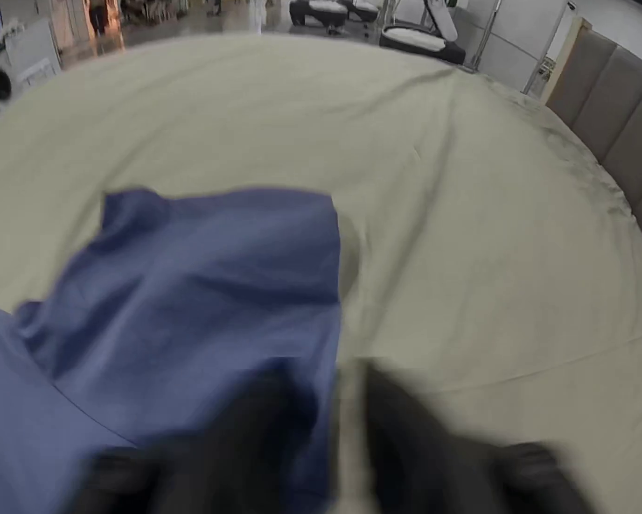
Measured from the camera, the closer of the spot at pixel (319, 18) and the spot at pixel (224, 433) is the spot at pixel (224, 433).
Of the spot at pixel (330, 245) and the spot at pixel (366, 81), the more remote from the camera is the spot at pixel (366, 81).
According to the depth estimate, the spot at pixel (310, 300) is 122 mm from the camera.
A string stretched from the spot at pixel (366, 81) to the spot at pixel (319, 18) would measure 3339 mm.
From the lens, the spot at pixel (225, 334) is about 110 mm away.
